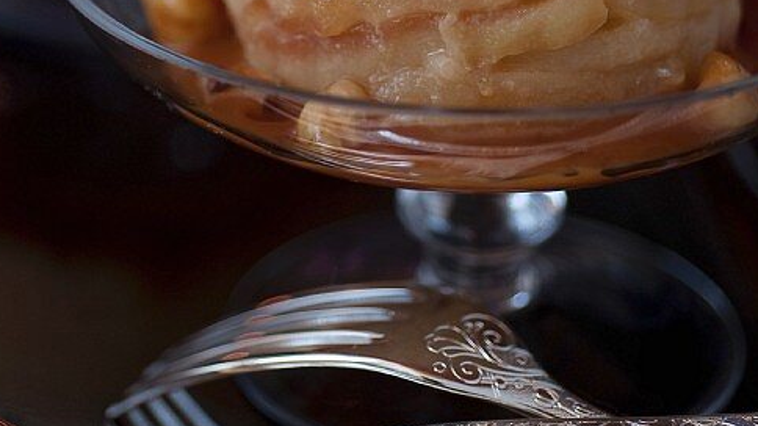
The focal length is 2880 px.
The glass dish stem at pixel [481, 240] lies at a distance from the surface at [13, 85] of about 9.3 cm.
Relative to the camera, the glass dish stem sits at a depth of 40.0 cm.
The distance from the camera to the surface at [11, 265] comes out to 40.7 cm.
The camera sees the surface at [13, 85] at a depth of 45.9 cm.
